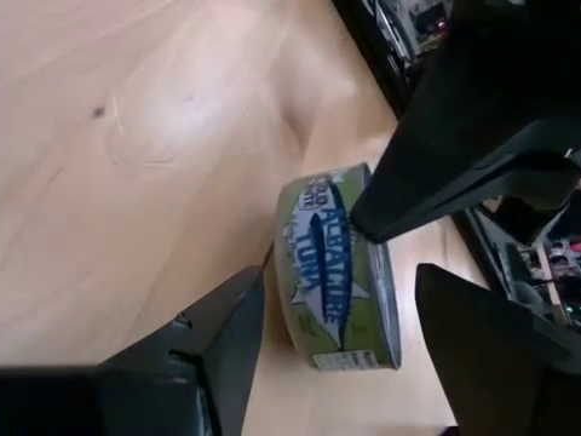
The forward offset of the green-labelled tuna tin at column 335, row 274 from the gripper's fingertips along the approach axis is 0.6 inches.
